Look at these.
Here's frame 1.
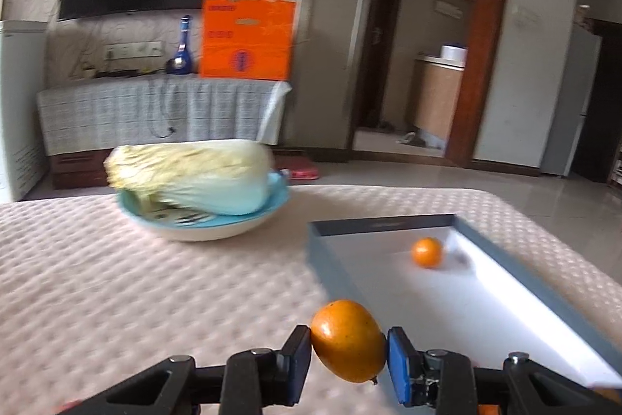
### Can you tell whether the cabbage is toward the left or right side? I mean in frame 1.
Left

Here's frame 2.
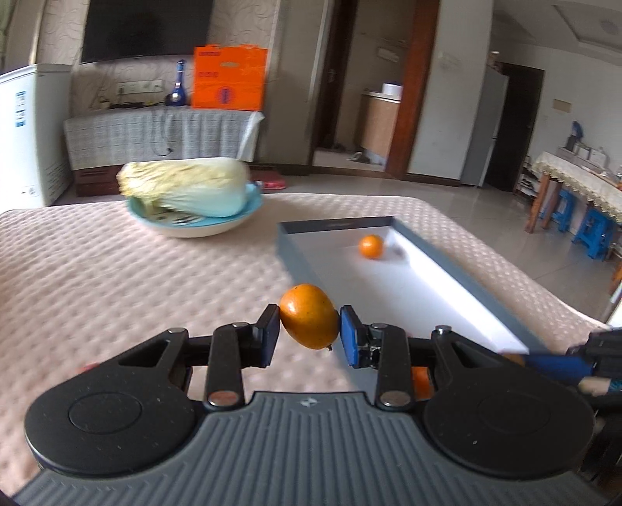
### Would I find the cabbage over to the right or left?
Left

